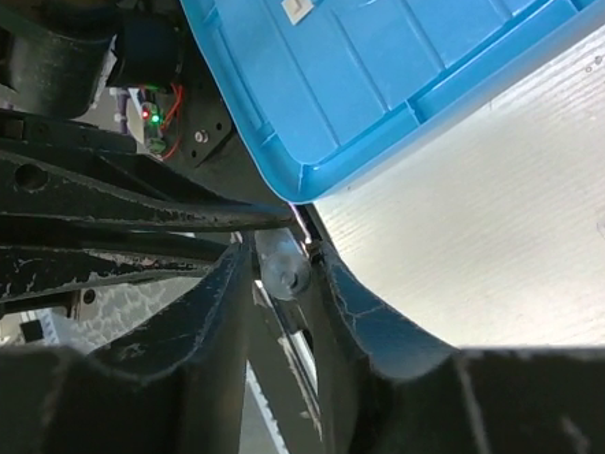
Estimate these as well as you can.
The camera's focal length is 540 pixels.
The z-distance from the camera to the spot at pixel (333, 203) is 36.2 cm.
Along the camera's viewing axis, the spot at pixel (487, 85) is 26.9 cm out.
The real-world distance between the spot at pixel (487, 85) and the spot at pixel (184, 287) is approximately 31.5 cm.
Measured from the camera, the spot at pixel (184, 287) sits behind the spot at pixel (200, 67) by 6.3 cm.
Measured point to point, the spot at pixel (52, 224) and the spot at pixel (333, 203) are 22.2 cm apart.
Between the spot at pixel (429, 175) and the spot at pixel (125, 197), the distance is 19.9 cm.
